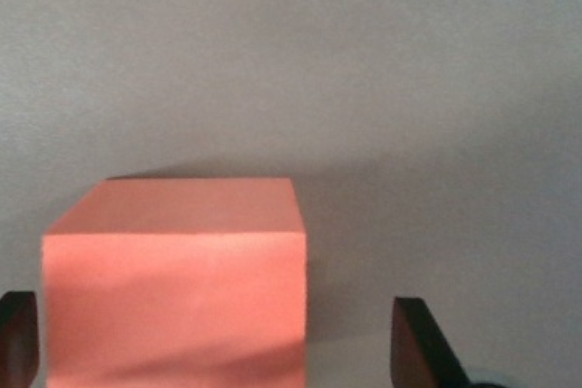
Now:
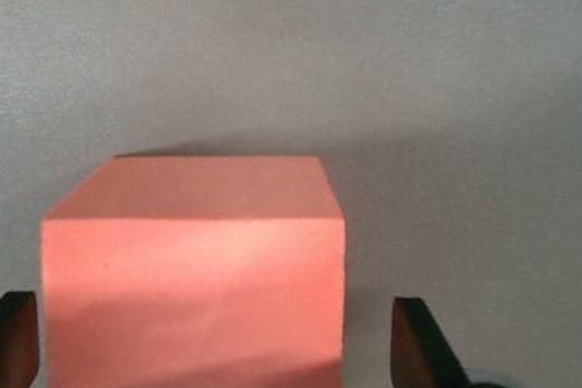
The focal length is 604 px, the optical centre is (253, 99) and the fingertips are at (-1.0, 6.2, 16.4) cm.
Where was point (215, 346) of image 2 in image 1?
[195, 345]
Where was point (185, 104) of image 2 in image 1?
[170, 132]
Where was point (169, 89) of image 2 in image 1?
[156, 118]
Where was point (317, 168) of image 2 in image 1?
[287, 188]
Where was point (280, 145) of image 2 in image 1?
[256, 168]
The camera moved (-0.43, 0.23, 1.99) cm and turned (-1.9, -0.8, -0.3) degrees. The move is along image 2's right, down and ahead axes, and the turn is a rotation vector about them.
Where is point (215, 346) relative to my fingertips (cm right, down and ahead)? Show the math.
Same point in image 1: (195, 345)
Lens distortion: small
With the camera's turn undone = (195, 345) rotated by (1.9, 0.8, 0.3) degrees = (203, 321)
Parallax in y = 321 - 346 = -25 px
Pixels from centre = 321 - 99 = 222 px
Depth = (focal length * move down - pixels from centre * move ahead) / parallax = (604 * 0.23 - 222 * 1.99) / (-25) = (138.92 - 441.78) / (-25) = -302.86 / (-25) = 12.1 cm
Right of the camera = (x - centre x) * depth / focal length = (215 - 253) * 12.1 / 604 = -0.8 cm
Down from the camera = (y - centre y) * depth / focal length = (346 - 99) * 12.1 / 604 = 4.9 cm
From the fingertips = (right, down, depth) - fingertips = (-0.8, 4.9, 12.1) - (-1.0, 6.2, 16.4) = (0.2, -1.3, -4.3) cm
Between the fingers? maybe
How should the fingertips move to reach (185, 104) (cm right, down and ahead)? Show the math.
Same point in image 1: (170, 132)
Lens distortion: small
With the camera's turn undone = (170, 132) rotated by (1.9, 0.8, 0.3) degrees = (179, 111)
Parallax in y = 111 - 104 = 7 px, too small to triangulate
Estimated depth ≈ 17.5 cm
Right of the camera = (x - centre x) * depth / focal length = (185 - 253) * 17.5 / 604 = -2.0 cm
Down from the camera = (y - centre y) * depth / focal length = (104 - 99) * 17.5 / 604 = 0.1 cm
From the fingertips = (right, down, depth) - fingertips = (-2.0, 0.1, 17.5) - (-1.0, 6.2, 16.4) = (-1.0, -6.1, 1.1) cm
Between the fingers? no
